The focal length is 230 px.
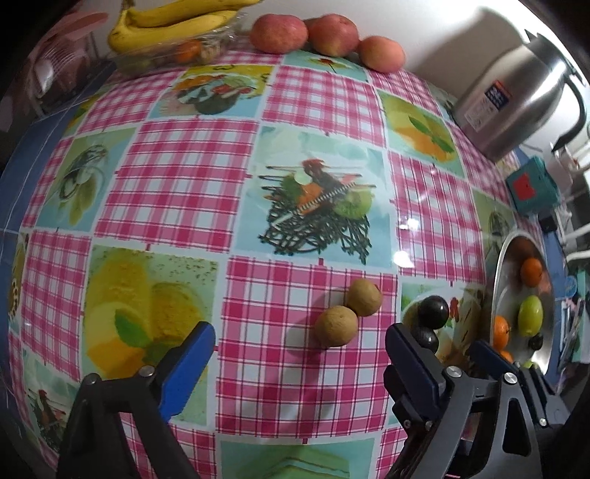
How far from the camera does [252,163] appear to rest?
16.2cm

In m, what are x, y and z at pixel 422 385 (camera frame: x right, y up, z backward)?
(0.048, -0.048, -0.068)

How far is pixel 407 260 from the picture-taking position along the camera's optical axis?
0.165m

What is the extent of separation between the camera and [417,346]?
0.273 ft

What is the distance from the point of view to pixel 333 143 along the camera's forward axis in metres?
0.180

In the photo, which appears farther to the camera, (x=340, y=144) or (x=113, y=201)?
(x=340, y=144)

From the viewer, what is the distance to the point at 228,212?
0.150m

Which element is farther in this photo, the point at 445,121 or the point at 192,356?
the point at 445,121

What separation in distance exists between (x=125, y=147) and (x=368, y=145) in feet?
0.761

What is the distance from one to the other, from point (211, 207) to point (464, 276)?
0.743ft

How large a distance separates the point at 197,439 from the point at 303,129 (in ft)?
0.857

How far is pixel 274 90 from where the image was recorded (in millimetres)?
186

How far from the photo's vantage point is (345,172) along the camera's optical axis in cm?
17.5

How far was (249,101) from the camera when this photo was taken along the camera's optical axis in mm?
177

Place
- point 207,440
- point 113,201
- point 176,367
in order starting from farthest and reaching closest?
point 113,201, point 207,440, point 176,367

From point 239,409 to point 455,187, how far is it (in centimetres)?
28.8

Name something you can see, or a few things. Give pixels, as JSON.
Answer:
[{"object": "steel bowl", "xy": [498, 269]}]

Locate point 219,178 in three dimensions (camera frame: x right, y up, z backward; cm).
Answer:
(-6.0, 6.1, -15.5)
